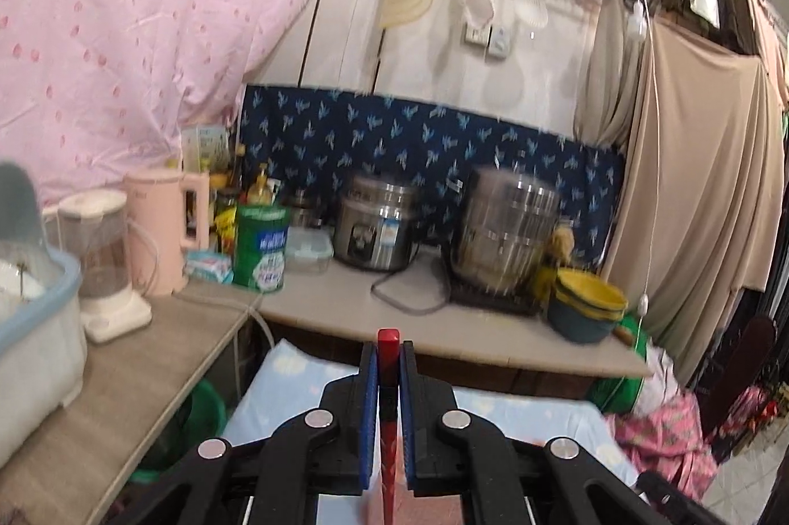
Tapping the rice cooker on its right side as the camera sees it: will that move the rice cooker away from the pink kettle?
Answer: no
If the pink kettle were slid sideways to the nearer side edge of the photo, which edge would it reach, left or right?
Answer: left
